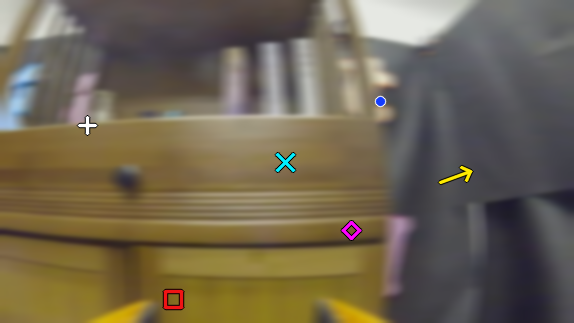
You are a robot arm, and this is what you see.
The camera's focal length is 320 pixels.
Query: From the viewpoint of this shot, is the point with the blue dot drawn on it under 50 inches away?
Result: yes
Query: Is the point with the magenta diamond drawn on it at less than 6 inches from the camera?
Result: no
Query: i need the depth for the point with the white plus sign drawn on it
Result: 11.8 inches.
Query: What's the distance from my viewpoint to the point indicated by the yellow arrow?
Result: I'd say 34.2 inches.
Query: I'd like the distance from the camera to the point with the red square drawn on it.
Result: 10.7 inches.
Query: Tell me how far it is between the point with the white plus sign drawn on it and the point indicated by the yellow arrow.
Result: Roughly 39.0 inches in a straight line.
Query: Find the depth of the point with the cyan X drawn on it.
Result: The point with the cyan X drawn on it sits about 12.5 inches away.
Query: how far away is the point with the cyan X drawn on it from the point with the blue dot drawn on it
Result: Just about 32.6 inches.
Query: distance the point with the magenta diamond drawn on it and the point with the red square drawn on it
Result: Roughly 7.7 inches in a straight line.
